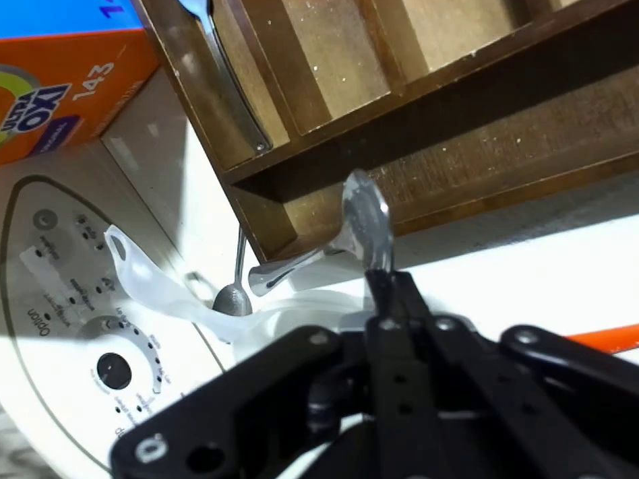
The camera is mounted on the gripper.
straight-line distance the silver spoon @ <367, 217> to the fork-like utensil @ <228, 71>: 8.4 in.
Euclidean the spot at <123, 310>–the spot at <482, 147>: 12.8 in.
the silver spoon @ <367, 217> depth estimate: 7.2 in.
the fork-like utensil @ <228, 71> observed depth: 13.7 in.
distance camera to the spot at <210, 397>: 3.8 in.
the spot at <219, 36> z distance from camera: 13.7 in.
